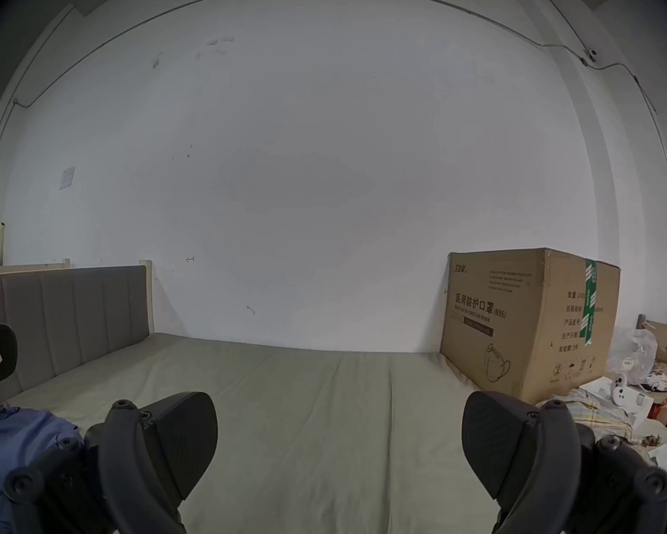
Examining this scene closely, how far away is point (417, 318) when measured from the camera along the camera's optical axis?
43.04 inches

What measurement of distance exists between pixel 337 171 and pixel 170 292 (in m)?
1.02

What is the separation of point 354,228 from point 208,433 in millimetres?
1043

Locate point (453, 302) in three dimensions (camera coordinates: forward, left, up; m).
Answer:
(1.020, -0.549, -0.155)

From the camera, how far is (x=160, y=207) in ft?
3.46

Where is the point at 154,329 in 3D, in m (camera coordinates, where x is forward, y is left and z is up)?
(1.055, 0.962, -0.318)

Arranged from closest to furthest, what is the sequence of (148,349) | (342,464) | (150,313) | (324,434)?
(342,464) → (324,434) → (148,349) → (150,313)

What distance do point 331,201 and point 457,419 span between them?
964 mm

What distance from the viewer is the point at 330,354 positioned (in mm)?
1005

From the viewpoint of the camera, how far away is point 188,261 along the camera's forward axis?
106.4 cm

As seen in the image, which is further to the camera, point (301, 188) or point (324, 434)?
point (301, 188)

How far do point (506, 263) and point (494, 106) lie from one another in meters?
1.12

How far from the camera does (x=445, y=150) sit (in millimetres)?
1073

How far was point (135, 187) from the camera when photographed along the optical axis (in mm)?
1044

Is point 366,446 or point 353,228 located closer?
point 366,446

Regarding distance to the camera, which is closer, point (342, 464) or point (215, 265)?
point (342, 464)

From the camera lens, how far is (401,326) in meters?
1.09

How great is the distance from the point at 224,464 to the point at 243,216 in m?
0.98

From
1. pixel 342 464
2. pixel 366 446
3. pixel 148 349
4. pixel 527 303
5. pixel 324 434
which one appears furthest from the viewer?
pixel 148 349

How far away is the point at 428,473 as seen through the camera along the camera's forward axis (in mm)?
336

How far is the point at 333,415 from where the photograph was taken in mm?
559

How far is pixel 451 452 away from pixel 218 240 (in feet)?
3.86

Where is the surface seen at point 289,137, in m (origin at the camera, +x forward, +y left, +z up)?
(1.069, 0.211, 0.624)
